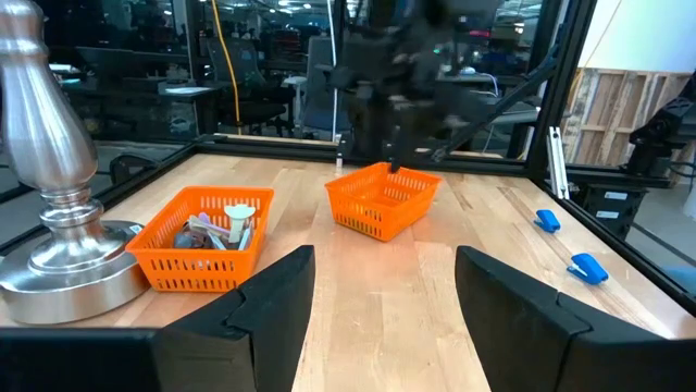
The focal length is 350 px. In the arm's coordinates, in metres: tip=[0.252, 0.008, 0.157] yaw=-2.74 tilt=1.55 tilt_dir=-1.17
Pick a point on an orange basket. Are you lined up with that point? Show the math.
Orange basket: at (182, 270)
Going straight down, the gripper lands: below the image
Offset right in the image ≈ -0.160 m
Offset up in the image ≈ 0.188 m
Image right, in the arm's axes = (cos(yaw), sin(yaw)) = (cos(-2.74), sin(-2.74)) = (-0.920, -0.391)
Image up, in the arm's axes = (-sin(yaw), cos(yaw)) = (0.391, -0.920)
Move = offset right * image right + offset up * image up = -0.160 * (-0.920, -0.391) + 0.188 * (0.391, -0.920) = (0.221, -0.110) m
Target = tip + move = (0.252, 0.008) + (0.221, -0.110) = (0.473, -0.102) m
Distance to move = sqrt(0.221^2 + (-0.110)^2) = 0.247 m
Lined up (within 0.02 m)? 0.247 >= 0.02, so no
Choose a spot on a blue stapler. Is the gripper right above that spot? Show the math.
Blue stapler: at (585, 268)
Going straight down, the gripper lands: below the image
Offset right in the image ≈ 0.281 m
Offset up in the image ≈ 0.264 m
Image right, in the arm's axes = (cos(yaw), sin(yaw)) = (cos(-2.74), sin(-2.74)) = (-0.920, -0.391)
Image up, in the arm's axes = (-sin(yaw), cos(yaw)) = (0.391, -0.920)
Move = offset right * image right + offset up * image up = 0.281 * (-0.920, -0.391) + 0.264 * (0.391, -0.920) = (-0.155, -0.353) m
Target = tip + move = (0.252, 0.008) + (-0.155, -0.353) = (0.097, -0.345) m
Distance to move = sqrt((-0.155)^2 + (-0.353)^2) = 0.386 m
Lined up (within 0.02 m)? 0.386 >= 0.02, so no
